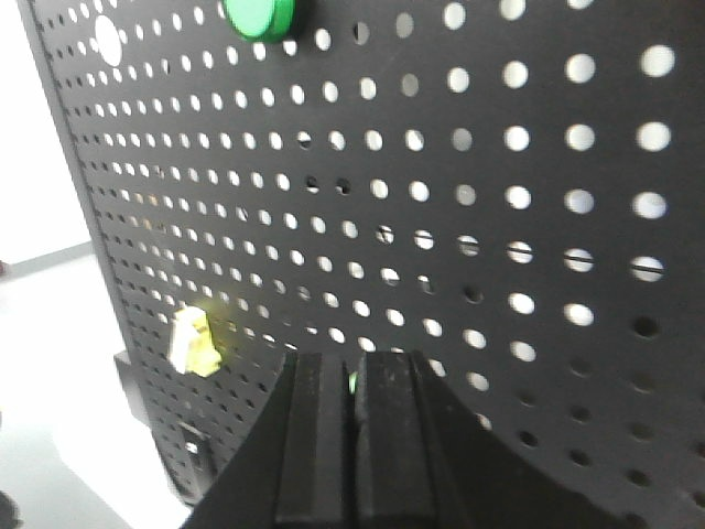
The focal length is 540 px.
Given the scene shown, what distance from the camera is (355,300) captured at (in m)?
0.214

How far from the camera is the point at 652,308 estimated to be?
0.467ft

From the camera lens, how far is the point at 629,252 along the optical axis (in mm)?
142

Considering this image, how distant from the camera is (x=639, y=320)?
0.478 ft

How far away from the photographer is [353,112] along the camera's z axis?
7.35 inches

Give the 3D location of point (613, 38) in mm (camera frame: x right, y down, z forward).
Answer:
(62, -49, 130)

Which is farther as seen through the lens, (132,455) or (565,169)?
(132,455)

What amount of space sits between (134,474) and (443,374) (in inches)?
14.32

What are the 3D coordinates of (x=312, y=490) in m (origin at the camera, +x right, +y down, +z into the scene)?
(-0.005, 0.032, 0.071)

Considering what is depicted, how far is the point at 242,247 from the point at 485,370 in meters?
0.127

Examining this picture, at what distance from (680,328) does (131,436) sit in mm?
464

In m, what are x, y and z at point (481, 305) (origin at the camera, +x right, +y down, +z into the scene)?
(0.043, 0.019, 0.176)

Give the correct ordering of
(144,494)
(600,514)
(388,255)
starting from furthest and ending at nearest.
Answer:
(144,494), (388,255), (600,514)

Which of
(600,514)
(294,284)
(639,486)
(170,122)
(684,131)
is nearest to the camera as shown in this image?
(600,514)

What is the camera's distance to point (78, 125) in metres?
0.335

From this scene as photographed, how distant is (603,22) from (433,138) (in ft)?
0.181

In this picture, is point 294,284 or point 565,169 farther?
point 294,284

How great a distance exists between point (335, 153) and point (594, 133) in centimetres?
8.9

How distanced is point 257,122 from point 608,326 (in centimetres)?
14.8

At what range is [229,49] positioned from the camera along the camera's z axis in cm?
21.8

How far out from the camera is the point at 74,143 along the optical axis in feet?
1.139

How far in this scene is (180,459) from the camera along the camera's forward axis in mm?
391

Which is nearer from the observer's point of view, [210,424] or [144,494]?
[210,424]
